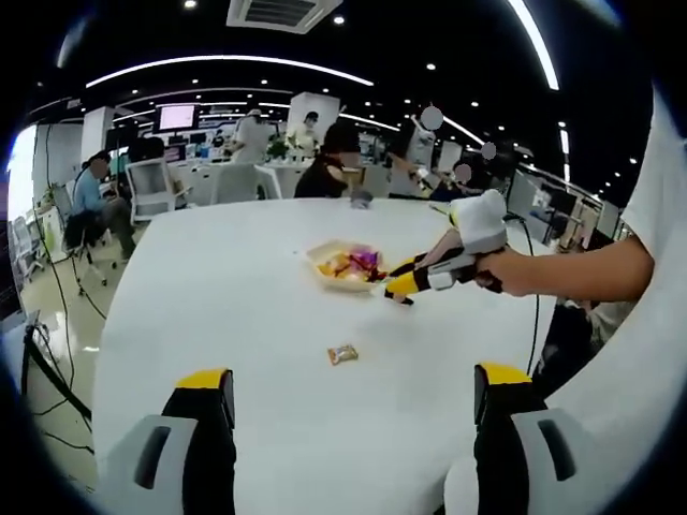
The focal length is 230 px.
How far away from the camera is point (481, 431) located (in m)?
0.06

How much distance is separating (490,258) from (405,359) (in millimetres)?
200

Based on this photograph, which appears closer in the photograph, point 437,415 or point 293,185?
point 437,415

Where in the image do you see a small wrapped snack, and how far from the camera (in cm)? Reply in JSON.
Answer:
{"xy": [342, 353], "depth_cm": 32.2}

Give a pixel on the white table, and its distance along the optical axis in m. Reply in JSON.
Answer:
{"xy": [215, 312], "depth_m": 0.352}

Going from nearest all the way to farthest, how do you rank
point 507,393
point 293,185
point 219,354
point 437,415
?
point 507,393 → point 437,415 → point 219,354 → point 293,185

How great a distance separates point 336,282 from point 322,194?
92.7 centimetres

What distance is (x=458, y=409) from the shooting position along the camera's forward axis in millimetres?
249

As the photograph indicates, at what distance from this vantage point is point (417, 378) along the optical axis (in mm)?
300

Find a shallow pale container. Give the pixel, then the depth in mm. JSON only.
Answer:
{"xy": [325, 258], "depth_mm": 579}

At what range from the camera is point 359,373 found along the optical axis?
0.982 ft

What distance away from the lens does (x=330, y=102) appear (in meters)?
4.79

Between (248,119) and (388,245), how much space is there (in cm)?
202.5

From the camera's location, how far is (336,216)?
93.8 centimetres

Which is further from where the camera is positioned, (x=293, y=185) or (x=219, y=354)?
(x=293, y=185)

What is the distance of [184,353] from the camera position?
25.8 cm

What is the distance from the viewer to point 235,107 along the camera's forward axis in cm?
450.6

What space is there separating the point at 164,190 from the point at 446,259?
6.290 feet

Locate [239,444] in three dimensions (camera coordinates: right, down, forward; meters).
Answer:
(-0.123, 0.203, 0.172)

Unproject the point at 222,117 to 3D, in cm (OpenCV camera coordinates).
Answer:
(-341.6, -393.8, 448.1)
